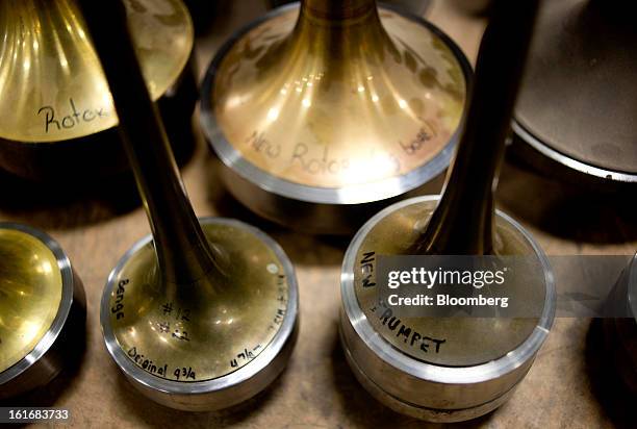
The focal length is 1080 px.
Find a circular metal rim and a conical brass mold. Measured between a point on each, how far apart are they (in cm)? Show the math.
Circular metal rim: pixel (434, 369), depth ≈ 65.7 cm
Conical brass mold: pixel (438, 339), depth ≈ 66.2 cm
Gap in the image plane ≈ 1.7 cm
Depth gap = 66.2 - 65.7 = 0.5 cm
Distance = √(gap in the image plane² + depth gap²) = √(1.7² + 0.5²) = 1.8 cm
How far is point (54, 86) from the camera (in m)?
0.787
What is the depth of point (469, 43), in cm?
93.5
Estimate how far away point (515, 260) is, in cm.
68.6
